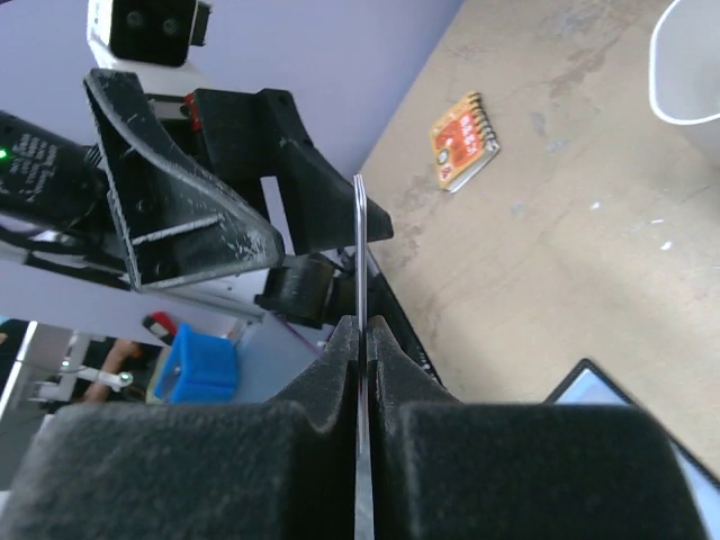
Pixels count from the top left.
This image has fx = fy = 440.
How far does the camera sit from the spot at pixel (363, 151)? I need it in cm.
77.0 centimetres
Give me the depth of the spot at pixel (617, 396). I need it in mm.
311 millimetres
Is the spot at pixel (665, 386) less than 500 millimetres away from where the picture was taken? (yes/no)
yes
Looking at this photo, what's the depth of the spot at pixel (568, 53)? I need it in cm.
44.8 centimetres
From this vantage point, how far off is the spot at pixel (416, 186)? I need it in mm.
602 millimetres
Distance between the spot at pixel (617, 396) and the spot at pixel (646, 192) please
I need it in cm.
16.0 centimetres
